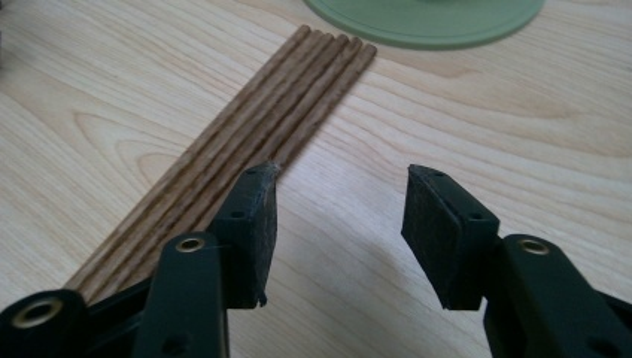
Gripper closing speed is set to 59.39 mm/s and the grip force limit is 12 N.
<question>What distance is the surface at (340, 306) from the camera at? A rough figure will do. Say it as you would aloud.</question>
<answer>One hundred thirteen millimetres</answer>
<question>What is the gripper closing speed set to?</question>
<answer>59.39 mm/s</answer>
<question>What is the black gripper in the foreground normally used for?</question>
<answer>It is used for grasping and holding objects.</answer>
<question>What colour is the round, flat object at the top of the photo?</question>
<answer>Muted green</answer>
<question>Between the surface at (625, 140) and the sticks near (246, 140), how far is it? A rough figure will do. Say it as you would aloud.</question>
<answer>One hundred seventy millimetres</answer>
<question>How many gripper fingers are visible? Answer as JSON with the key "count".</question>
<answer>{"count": 2}</answer>
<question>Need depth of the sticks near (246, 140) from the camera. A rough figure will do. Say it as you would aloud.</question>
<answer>One hundred forty-two millimetres</answer>
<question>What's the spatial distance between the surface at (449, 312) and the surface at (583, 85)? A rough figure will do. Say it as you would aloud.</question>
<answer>One hundred thirty-seven millimetres</answer>
